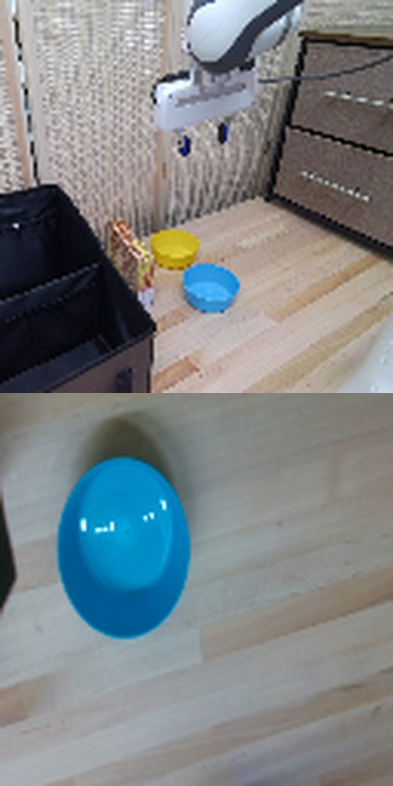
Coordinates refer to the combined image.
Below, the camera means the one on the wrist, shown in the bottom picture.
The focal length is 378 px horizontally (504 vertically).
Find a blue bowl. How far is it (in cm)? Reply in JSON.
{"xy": [124, 547], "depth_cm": 37.7}
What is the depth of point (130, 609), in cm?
37.7
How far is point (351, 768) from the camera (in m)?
0.537
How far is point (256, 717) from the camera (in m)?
0.478
